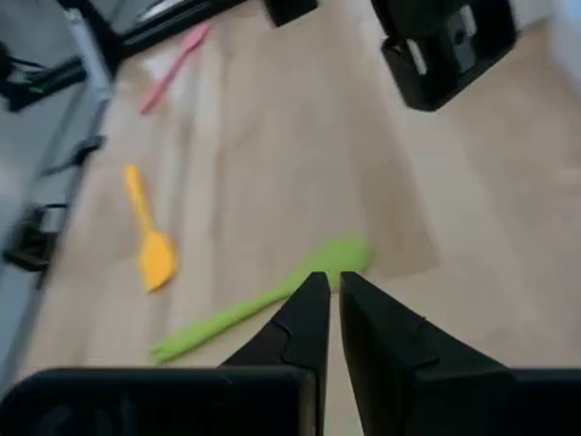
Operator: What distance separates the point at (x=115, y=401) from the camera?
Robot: approximately 3.6 cm
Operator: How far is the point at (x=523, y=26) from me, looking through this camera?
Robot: approximately 36.7 cm
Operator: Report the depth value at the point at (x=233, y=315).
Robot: approximately 33.3 cm
